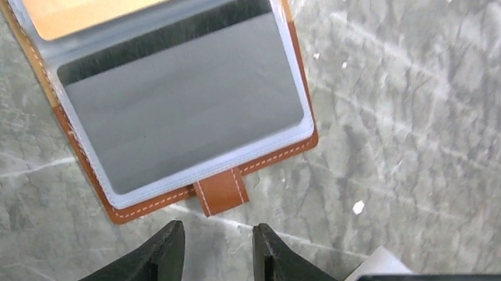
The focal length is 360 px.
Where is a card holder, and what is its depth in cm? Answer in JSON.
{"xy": [193, 143], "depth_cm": 14.9}
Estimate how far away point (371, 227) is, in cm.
20.0
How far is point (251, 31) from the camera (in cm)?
14.2
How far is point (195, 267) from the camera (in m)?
0.184
